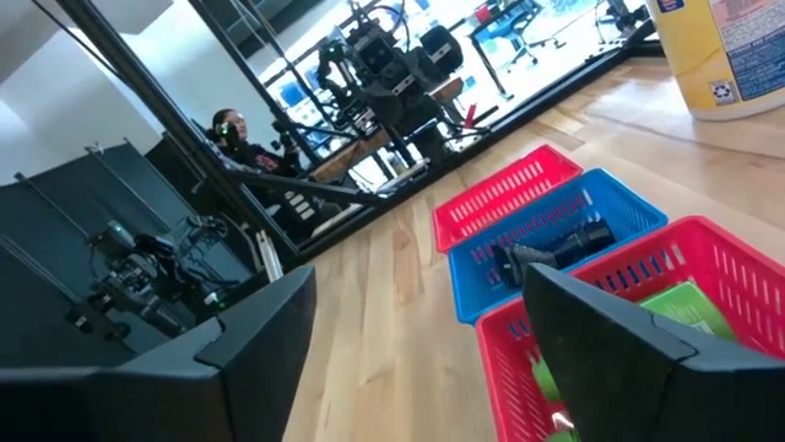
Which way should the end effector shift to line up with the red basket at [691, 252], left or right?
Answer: Right
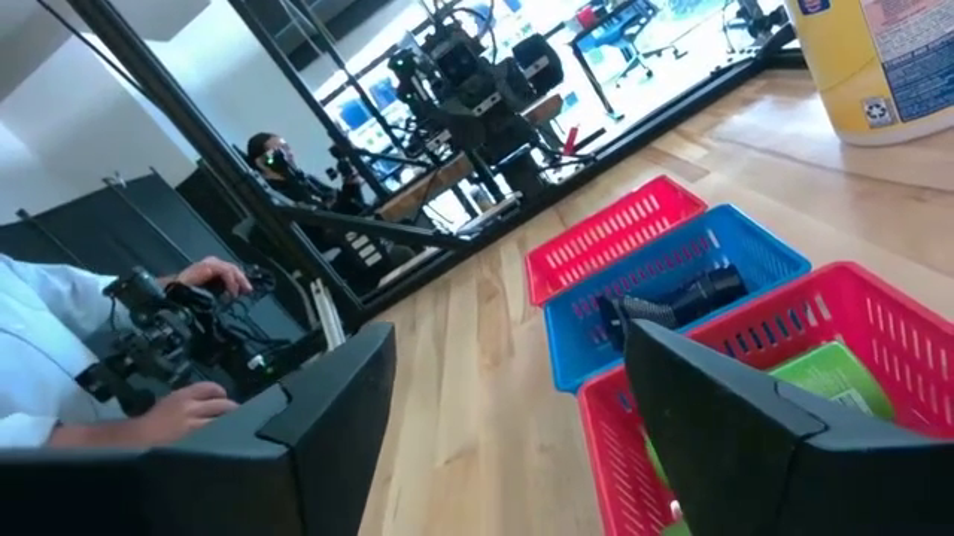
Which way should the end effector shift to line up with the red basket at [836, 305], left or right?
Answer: Right
